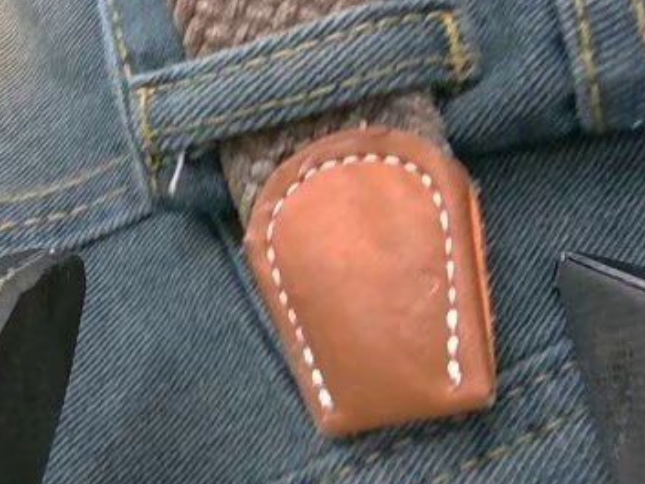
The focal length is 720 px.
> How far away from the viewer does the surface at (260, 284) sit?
10.0 centimetres
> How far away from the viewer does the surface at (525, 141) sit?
9.8 centimetres
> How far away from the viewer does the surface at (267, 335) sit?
10.2 centimetres
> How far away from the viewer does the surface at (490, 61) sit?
9.4 centimetres
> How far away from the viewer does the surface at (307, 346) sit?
9.3 centimetres
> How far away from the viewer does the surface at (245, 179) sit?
9.4 centimetres
